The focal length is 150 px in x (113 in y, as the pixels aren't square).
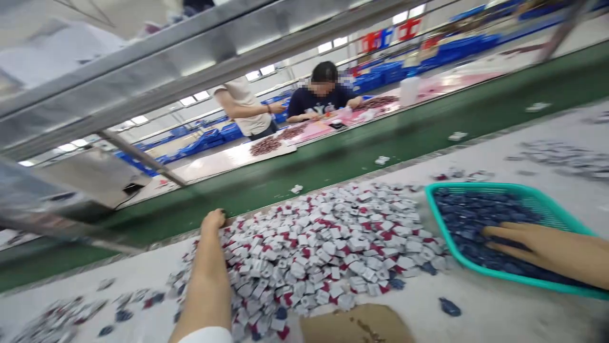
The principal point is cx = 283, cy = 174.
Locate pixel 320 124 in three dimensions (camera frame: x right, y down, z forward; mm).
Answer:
(242, -432, 990)

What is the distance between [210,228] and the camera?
1.347ft

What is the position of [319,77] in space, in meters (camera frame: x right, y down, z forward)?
(0.218, -0.772, 0.908)

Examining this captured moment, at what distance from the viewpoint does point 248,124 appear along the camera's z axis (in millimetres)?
1239

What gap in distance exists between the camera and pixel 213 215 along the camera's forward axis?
0.495m

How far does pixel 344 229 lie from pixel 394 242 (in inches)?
3.48

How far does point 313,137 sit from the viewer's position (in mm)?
849

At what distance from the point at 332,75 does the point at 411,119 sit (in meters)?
0.580

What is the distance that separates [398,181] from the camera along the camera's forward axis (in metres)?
0.422

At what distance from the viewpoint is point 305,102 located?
1133mm

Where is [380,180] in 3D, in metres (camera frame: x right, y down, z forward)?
(0.287, 0.028, 0.443)

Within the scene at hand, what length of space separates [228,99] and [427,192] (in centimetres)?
113.4

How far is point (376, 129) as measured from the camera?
0.724 meters

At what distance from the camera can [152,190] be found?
1.054 meters

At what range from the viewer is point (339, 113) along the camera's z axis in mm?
958

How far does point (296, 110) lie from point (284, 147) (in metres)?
0.541
